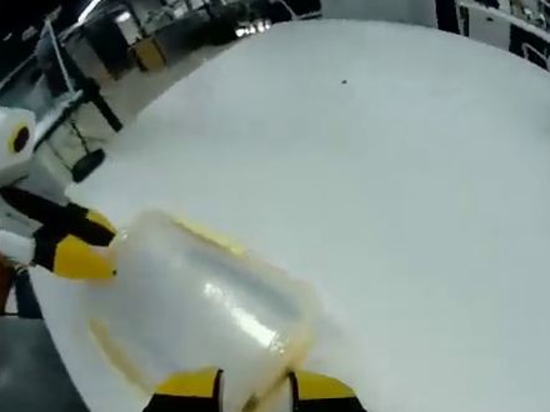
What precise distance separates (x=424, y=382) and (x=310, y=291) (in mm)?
120

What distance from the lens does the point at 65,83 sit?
17.90 inches

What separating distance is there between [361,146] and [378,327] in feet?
0.68

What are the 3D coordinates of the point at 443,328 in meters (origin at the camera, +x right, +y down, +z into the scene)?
(0.132, 0.087, 0.157)

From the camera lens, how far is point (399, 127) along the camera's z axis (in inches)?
12.24

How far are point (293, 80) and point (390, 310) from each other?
433 millimetres

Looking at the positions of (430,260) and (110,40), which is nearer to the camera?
(430,260)

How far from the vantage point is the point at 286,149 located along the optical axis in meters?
0.33

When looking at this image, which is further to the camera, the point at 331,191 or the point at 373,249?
the point at 331,191

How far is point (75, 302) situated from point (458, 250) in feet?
1.44

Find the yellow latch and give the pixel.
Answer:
[251,411]

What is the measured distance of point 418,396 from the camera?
131 millimetres

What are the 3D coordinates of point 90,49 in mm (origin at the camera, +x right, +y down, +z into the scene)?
(-3338, -3212, 3478)

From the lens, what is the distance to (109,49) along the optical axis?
12.140ft

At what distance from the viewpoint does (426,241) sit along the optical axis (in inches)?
8.14

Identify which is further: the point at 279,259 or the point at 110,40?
the point at 110,40

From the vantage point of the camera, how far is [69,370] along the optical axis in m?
0.20

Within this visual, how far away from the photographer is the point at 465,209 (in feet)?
0.71
